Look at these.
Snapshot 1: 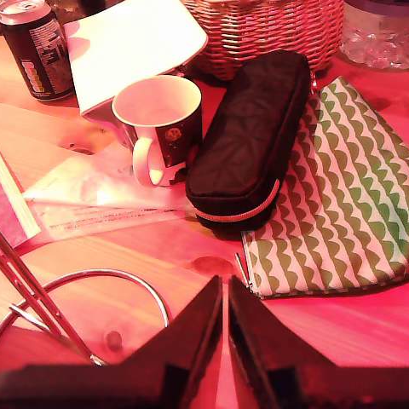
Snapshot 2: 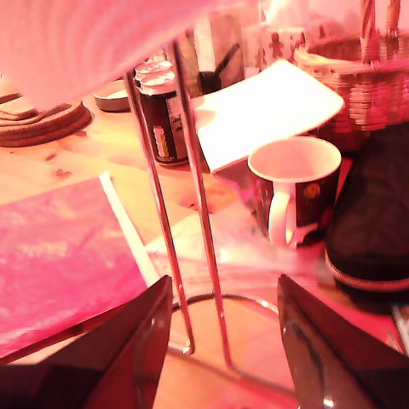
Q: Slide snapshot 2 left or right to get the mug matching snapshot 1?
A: left
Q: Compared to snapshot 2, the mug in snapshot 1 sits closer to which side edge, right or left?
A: left
